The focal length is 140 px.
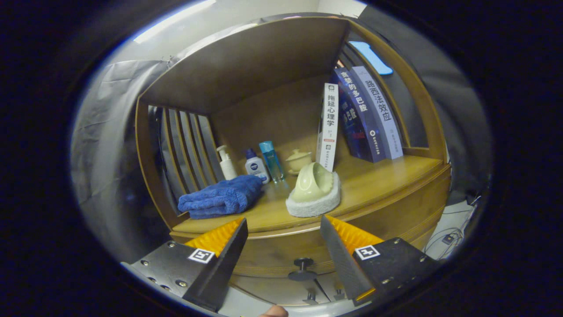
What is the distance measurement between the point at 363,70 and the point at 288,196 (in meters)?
0.351

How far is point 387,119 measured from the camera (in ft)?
0.736

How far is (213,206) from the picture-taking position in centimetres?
23.3

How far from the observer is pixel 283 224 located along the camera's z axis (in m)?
0.161

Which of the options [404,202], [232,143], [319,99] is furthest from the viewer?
[232,143]

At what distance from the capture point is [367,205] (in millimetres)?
142

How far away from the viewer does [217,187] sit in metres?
0.264

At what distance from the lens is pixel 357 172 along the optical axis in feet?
0.836

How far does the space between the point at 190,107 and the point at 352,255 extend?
0.567m

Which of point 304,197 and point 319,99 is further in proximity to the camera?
point 319,99

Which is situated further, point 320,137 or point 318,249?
point 320,137

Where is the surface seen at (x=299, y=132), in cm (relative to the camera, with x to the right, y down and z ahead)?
(5.3, -12.8, 48.7)

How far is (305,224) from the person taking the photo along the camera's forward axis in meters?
0.155

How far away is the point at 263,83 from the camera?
41.6cm

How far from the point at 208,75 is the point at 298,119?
1.116ft

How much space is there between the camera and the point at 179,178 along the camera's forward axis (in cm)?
30.0

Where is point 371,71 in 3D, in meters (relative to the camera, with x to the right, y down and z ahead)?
(0.190, -0.232, 0.202)

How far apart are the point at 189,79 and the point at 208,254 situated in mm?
403

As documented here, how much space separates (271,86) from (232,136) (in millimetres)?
264

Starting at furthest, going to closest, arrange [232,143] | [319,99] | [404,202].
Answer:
1. [232,143]
2. [319,99]
3. [404,202]

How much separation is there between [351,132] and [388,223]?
28.9cm

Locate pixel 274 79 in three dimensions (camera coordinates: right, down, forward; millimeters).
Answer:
(-34, -329, 404)

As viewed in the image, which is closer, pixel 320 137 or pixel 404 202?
pixel 404 202
